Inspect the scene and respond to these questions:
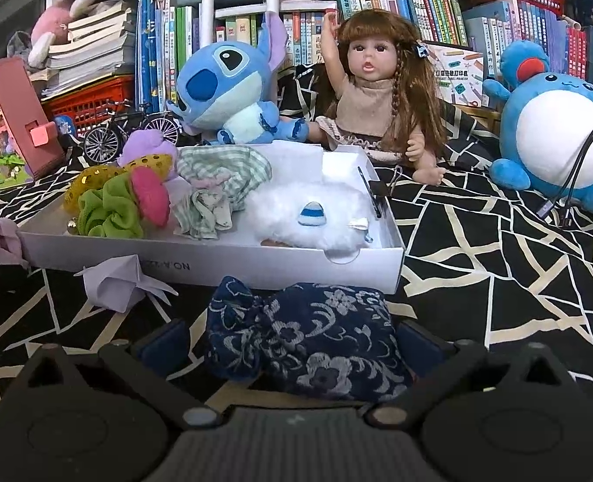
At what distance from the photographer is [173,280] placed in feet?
0.653

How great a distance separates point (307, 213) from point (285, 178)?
0.094 m

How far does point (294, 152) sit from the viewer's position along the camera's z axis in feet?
0.904

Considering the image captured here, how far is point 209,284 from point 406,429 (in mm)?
166

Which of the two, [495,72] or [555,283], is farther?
[495,72]

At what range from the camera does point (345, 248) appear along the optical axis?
0.608ft

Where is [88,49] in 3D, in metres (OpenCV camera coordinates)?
(-0.370, -0.344, 0.419)

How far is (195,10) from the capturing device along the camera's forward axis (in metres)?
0.439

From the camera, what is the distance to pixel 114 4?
1.358 ft

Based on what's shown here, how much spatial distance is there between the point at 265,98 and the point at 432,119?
22.5 cm

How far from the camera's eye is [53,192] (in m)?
0.357

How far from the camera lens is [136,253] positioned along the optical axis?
0.620 feet

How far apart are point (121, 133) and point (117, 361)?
1.727 ft

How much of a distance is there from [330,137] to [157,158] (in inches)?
9.52

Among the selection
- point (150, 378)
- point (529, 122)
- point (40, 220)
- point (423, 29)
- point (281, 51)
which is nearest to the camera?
point (150, 378)

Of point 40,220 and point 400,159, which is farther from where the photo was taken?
point 400,159

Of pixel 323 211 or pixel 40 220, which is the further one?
pixel 40 220

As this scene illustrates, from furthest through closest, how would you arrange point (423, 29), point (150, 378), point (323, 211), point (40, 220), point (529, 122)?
point (423, 29) → point (529, 122) → point (40, 220) → point (323, 211) → point (150, 378)

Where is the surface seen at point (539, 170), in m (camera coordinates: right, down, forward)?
(0.310, -0.091, 0.324)

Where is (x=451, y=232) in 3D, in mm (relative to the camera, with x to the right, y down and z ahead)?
(136, -7, 262)

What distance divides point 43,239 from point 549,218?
48.5 cm

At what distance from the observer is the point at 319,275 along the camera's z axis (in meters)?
0.190

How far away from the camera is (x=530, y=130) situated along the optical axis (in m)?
0.316
